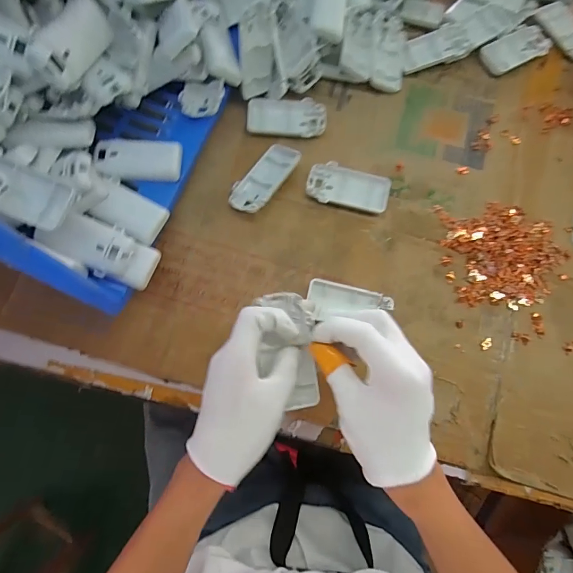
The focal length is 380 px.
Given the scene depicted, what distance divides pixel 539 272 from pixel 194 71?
44.9 centimetres

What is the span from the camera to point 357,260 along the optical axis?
441mm

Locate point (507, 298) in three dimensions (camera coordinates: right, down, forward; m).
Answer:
(0.252, 0.014, 0.431)

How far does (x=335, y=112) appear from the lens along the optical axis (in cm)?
48.7

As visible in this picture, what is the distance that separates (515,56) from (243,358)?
53.2cm

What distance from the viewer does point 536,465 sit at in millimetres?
396

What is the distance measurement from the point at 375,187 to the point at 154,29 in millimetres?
303

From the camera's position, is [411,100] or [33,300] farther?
[411,100]

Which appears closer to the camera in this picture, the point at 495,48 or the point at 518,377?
the point at 518,377

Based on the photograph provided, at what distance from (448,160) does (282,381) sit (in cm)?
35.5

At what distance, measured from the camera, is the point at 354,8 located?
0.471m

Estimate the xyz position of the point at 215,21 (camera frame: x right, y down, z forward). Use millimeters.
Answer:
(-81, -303, 433)

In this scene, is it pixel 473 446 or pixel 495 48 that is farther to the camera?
pixel 495 48

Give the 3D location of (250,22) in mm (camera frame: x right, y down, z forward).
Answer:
(-41, -295, 422)

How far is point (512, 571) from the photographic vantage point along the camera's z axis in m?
0.299

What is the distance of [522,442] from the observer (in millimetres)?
400

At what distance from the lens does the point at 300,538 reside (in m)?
0.419

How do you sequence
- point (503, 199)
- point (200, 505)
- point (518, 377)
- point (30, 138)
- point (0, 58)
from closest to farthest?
1. point (200, 505)
2. point (0, 58)
3. point (30, 138)
4. point (518, 377)
5. point (503, 199)

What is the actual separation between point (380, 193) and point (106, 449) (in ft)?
3.195

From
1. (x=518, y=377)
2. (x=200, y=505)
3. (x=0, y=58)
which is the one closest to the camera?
(x=200, y=505)

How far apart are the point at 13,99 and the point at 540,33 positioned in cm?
63.8

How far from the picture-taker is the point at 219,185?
45.5 cm

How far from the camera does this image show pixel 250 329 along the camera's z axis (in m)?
0.288
